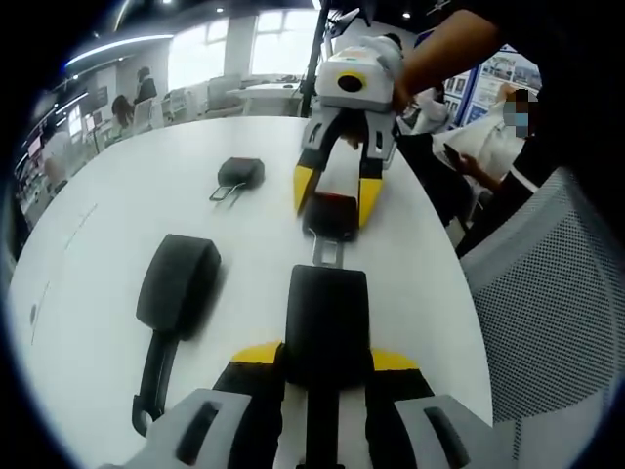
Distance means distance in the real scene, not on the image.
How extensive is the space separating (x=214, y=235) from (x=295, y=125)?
1.324ft

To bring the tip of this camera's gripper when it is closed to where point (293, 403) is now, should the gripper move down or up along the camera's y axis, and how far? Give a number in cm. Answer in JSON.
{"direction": "down", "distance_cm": 3.3}

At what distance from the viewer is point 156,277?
0.372 ft

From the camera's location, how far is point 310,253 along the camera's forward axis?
18.1 cm

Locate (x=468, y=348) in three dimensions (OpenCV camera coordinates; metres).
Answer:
(0.128, 0.083, 0.132)

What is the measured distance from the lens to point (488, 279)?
6.77 inches

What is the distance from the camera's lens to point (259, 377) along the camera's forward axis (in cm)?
7.2

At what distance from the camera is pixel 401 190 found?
282mm

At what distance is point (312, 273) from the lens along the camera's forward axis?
0.419 feet

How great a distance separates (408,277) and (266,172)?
0.227m

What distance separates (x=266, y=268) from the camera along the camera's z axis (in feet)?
0.543

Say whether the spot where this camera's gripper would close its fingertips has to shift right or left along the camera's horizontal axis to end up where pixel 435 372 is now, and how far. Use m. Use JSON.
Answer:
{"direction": "right", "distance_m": 0.082}

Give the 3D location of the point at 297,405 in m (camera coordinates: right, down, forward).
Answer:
(-0.014, 0.093, 0.100)

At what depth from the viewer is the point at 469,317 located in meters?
0.152

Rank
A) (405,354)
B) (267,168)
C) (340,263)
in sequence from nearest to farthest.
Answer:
(405,354), (340,263), (267,168)

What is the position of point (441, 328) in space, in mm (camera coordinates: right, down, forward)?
(102, 64, 144)

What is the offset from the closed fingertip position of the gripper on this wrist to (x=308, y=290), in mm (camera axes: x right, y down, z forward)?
(-11, -36, 5)

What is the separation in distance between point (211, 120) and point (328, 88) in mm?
534

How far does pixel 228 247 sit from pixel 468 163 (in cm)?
102.2

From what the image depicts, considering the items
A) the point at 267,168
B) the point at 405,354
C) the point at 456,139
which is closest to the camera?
the point at 405,354

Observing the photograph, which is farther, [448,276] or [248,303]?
[448,276]

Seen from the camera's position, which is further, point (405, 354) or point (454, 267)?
point (454, 267)

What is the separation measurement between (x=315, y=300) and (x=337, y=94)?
193mm

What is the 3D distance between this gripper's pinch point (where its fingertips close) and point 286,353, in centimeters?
2.7

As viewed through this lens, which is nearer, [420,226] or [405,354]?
[405,354]

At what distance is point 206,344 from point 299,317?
0.073 m

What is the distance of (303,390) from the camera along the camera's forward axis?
10.8cm
